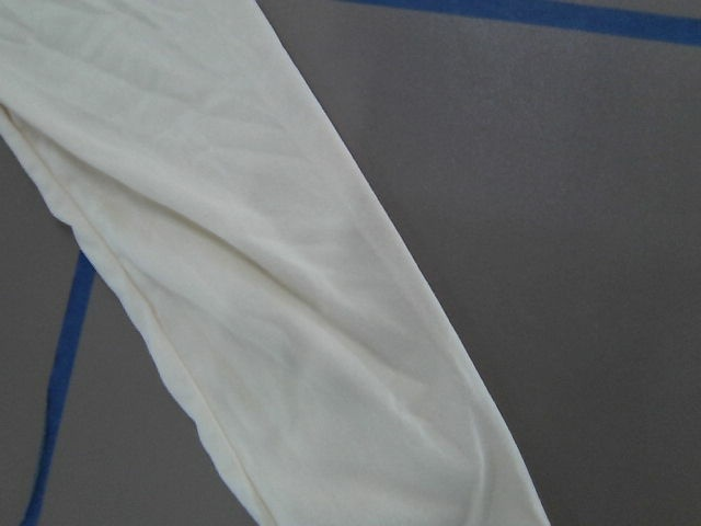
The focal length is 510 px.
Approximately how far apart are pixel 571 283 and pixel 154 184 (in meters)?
0.163

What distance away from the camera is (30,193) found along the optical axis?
0.213 meters

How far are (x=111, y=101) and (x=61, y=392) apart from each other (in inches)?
4.87

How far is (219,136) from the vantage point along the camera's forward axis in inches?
7.83

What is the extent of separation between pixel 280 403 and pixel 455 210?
0.322 ft

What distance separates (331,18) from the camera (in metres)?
0.196

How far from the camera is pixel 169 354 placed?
0.662ft

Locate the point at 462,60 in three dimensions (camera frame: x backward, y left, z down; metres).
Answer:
(-0.191, -0.042, -0.076)

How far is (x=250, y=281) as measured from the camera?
192 millimetres

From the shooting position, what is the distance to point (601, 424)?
18.2 centimetres

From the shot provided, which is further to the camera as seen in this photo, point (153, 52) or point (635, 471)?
point (153, 52)

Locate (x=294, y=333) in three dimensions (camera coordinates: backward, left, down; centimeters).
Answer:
(-18.7, 2.1, 2.7)

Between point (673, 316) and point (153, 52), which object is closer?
point (673, 316)

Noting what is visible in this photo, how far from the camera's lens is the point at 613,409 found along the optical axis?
0.599 ft

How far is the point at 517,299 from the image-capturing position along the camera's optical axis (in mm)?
187

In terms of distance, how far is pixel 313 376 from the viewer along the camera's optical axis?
0.613ft

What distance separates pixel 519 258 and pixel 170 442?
156 millimetres

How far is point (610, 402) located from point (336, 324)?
0.337 ft

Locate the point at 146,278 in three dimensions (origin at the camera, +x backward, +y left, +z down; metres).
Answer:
(-0.201, 0.082, 0.007)

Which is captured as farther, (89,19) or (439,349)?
(89,19)
